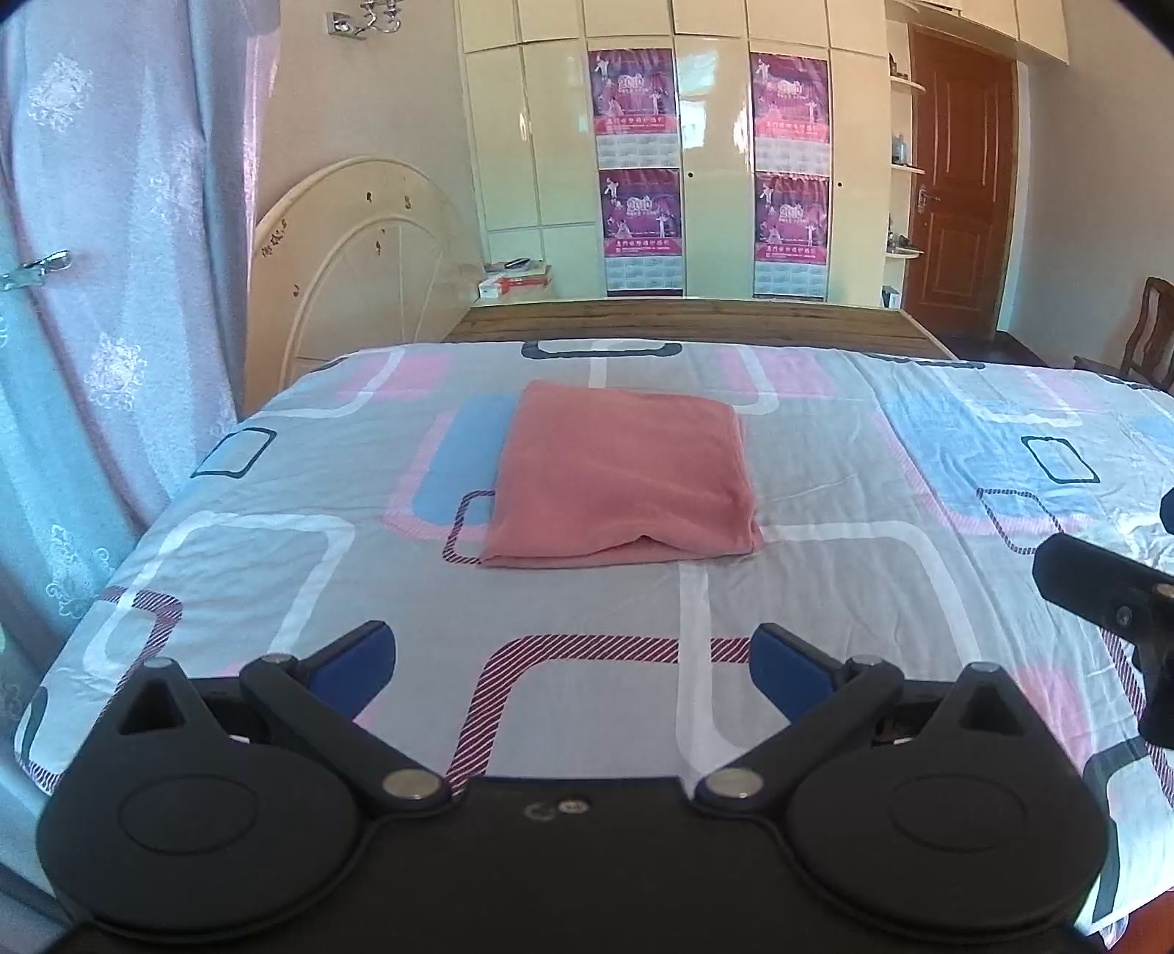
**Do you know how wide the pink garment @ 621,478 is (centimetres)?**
Approximately 25.4 cm.

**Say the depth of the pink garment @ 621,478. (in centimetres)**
Approximately 53.0 cm.

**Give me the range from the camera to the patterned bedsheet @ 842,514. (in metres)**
Approximately 0.488 m.

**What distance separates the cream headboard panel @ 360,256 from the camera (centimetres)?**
Approximately 133.2 cm.

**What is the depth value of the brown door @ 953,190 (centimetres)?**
Approximately 233.8 cm.

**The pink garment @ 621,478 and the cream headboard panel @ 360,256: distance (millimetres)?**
Approximately 1217 mm.

